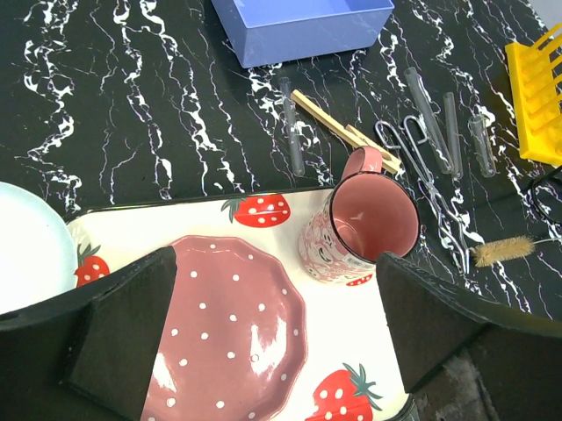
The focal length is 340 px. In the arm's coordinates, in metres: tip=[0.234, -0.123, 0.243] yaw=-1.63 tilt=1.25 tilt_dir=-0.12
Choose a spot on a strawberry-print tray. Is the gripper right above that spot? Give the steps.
Strawberry-print tray: at (349, 361)
Where the gripper would land: (236, 311)
Gap right in the image ≈ 0.124 m
Gap up in the image ≈ -0.048 m
Image right, in the arm's axes = (cos(yaw), sin(yaw)) = (cos(-1.63), sin(-1.63)) = (-0.059, -0.998)
Image up, in the arm's axes = (-sin(yaw), cos(yaw)) = (0.998, -0.059)
Move = gap right · image right + gap up · image up = 0.124 · (-0.059, -0.998) + (-0.048) · (0.998, -0.059) = (-0.055, -0.121) m
Goal = tip + move = (0.234, -0.123) + (-0.055, -0.121) = (0.179, -0.244) m
Length of the move = √((-0.055)² + (-0.121)²) = 0.133 m
Lined up (within 0.02 m)? 0.133 ≥ 0.02, so no
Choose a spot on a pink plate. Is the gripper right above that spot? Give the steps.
Pink plate: at (231, 357)
Where the gripper would land: (236, 311)
Gap right in the image ≈ -0.003 m
Gap up in the image ≈ -0.044 m
Image right, in the arm's axes = (cos(yaw), sin(yaw)) = (cos(-1.63), sin(-1.63)) = (-0.059, -0.998)
Image up, in the arm's axes = (-sin(yaw), cos(yaw)) = (0.998, -0.059)
Move = gap right · image right + gap up · image up = -0.003 · (-0.059, -0.998) + (-0.044) · (0.998, -0.059) = (-0.044, 0.006) m
Goal = tip + move = (0.234, -0.123) + (-0.044, 0.006) = (0.190, -0.117) m
Length of the move = √((-0.044)² + 0.006²) = 0.044 m
Lined up (within 0.02 m)? 0.044 ≥ 0.02, so no
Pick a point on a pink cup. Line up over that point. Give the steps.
Pink cup: at (367, 218)
Where the gripper would land: (236, 311)
Gap right in the image ≈ 0.131 m
Gap up in the image ≈ 0.098 m
Image right, in the arm's axes = (cos(yaw), sin(yaw)) = (cos(-1.63), sin(-1.63)) = (-0.059, -0.998)
Image up, in the arm's axes = (-sin(yaw), cos(yaw)) = (0.998, -0.059)
Move = gap right · image right + gap up · image up = 0.131 · (-0.059, -0.998) + 0.098 · (0.998, -0.059) = (0.090, -0.137) m
Goal = tip + move = (0.234, -0.123) + (0.090, -0.137) = (0.324, -0.260) m
Length of the move = √(0.090² + (-0.137)²) = 0.164 m
Already lined up (within 0.02 m)? 0.164 ≥ 0.02, so no
